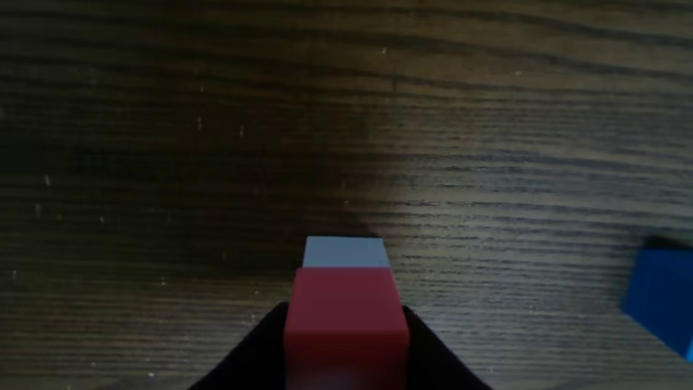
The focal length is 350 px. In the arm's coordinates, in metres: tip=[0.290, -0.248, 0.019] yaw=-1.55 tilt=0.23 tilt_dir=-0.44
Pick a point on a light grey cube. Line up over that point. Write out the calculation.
Light grey cube: pixel (345, 252)
Going straight down, the gripper lands at: (336, 274)
Offset right in the picture ≈ 0.002 m
Offset up in the picture ≈ 0.014 m
Picture right, in the arm's axes = (cos(yaw), sin(yaw)) = (cos(-1.55), sin(-1.55)) = (0.021, -1.000)
Picture up, in the arm's axes = (-sin(yaw), cos(yaw)) = (1.000, 0.021)
Move = offset right × picture right + offset up × picture up = 0.002 × (0.021, -1.000) + 0.014 × (1.000, 0.021) = (0.014, -0.002) m
New position = tip + move = (0.290, -0.248) + (0.014, -0.002) = (0.304, -0.250) m
Length of the move = √(0.014² + (-0.002)²) = 0.014 m
Lined up already (within 0.02 m)? 0.014 < 0.02, so yes
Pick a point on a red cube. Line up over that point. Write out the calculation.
Red cube: pixel (347, 319)
Going straight down, the gripper lands at: (336, 274)
Offset right in the picture ≈ 0.000 m
Offset up in the picture ≈ 0.016 m (measured parallel to the ground, though from here the point appears below the landing spot)
Picture right, in the arm's axes = (cos(yaw), sin(yaw)) = (cos(-1.55), sin(-1.55)) = (0.021, -1.000)
Picture up, in the arm's axes = (-sin(yaw), cos(yaw)) = (1.000, 0.021)
Move = offset right × picture right + offset up × picture up = 0.000 × (0.021, -1.000) + 0.016 × (1.000, 0.021) = (0.016, 0.000) m
New position = tip + move = (0.290, -0.248) + (0.016, 0.000) = (0.306, -0.248) m
Length of the move = √(0.016² + 0.000²) = 0.016 m
Lined up already (within 0.02 m)? 0.016 < 0.02, so yes
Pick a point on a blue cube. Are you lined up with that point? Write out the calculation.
Blue cube: pixel (661, 309)
Going straight down, the gripper lands at: (336, 274)
Offset right in the picture ≈ 0.108 m
Offset up in the picture ≈ -0.006 m
Picture right, in the arm's axes = (cos(yaw), sin(yaw)) = (cos(-1.55), sin(-1.55)) = (0.021, -1.000)
Picture up, in the arm's axes = (-sin(yaw), cos(yaw)) = (1.000, 0.021)
Move = offset right × picture right + offset up × picture up = 0.108 × (0.021, -1.000) + (-0.006) × (1.000, 0.021) = (-0.004, -0.108) m
New position = tip + move = (0.290, -0.248) + (-0.004, -0.108) = (0.286, -0.356) m
Length of the move = √((-0.004)² + (-0.108)²) = 0.108 m
Lined up (within 0.02 m)? 0.108 ≥ 0.02, so no
